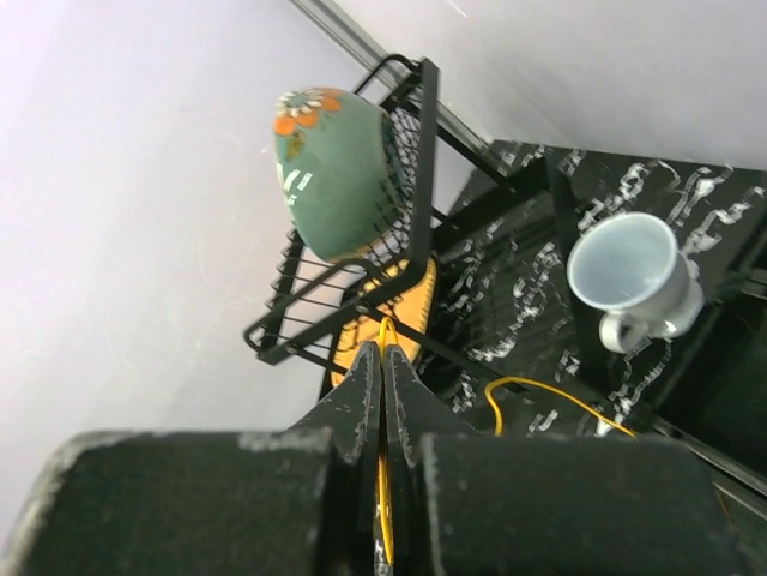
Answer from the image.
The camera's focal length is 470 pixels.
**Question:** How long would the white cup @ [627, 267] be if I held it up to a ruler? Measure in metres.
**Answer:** close to 0.118 m

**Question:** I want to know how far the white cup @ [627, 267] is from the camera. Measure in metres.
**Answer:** Around 0.407 m.

